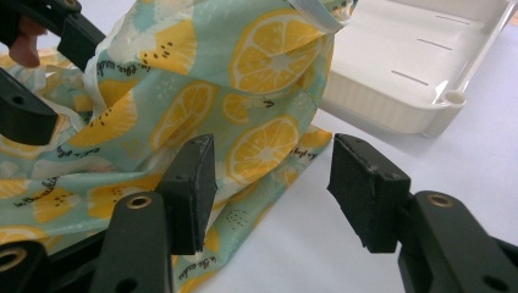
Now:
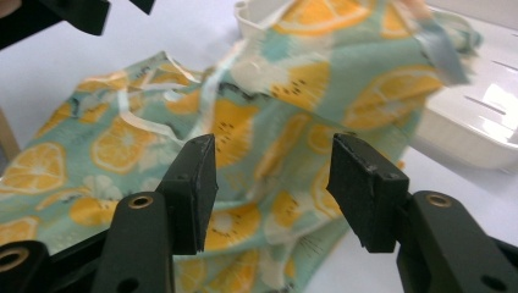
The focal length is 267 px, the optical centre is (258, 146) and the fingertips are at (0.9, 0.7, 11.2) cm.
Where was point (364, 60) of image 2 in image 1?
[224, 11]
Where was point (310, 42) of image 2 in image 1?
[173, 3]
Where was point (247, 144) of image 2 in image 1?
[132, 114]
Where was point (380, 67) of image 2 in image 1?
[243, 17]
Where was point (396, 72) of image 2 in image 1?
[263, 21]
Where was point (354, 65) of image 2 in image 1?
[216, 17]
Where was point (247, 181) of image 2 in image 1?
[144, 151]
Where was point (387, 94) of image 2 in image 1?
[266, 47]
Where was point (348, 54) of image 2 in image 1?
[208, 7]
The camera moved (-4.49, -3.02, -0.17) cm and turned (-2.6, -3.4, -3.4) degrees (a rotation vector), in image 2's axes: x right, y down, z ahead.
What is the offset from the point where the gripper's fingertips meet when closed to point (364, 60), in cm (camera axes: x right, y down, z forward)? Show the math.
Match in image 1: (224, 11)
Lens distortion: small
Without the rotation = (224, 11) rotated by (2.6, 3.4, 3.4) degrees = (248, -5)
Parallax in x = 248 - 364 = -116 px
Pixels from centre = 248 - 258 = -10 px
Depth = (focal length × move right - pixels from centre × move ahead) / parallax = (267 × (-4.49) - (-10) × (-0.17)) / (-116) = (-1198.83 - 1.7) / (-116) = -1200.53 / (-116) = 10.3 cm
Right of the camera = (x - centre x) × depth / focal length = (364 - 258) × 10.3 / 267 = 4.1 cm
Down from the camera = (y - centre y) × depth / focal length = (60 - 146) × 10.3 / 267 = -3.3 cm
From the fingertips = (right, down, depth) - fingertips = (4.1, -3.3, 10.3) - (0.9, 0.7, 11.2) = (3.2, -4.0, -0.9) cm
Would closing now pinch that exact spot? no
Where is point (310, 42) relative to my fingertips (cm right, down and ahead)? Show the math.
Match in image 1: (173, 3)
Lens distortion: small
Without the rotation = (173, 3) rotated by (2.6, 3.4, 3.4) degrees = (197, -15)
Parallax in x = 197 - 310 = -113 px
Pixels from centre = 197 - 258 = -61 px
Depth = (focal length × move right - pixels from centre × move ahead) / parallax = (267 × (-4.49) - (-61) × (-0.17)) / (-113) = (-1198.83 - 10.37) / (-113) = -1209.2 / (-113) = 10.7 cm
Right of the camera = (x - centre x) × depth / focal length = (310 - 258) × 10.7 / 267 = 2.1 cm
Down from the camera = (y - centre y) × depth / focal length = (42 - 146) × 10.7 / 267 = -4.2 cm
From the fingertips = (right, down, depth) - fingertips = (2.1, -4.2, 10.7) - (0.9, 0.7, 11.2) = (1.2, -4.9, -0.5) cm
Would closing now pinch that exact spot? no
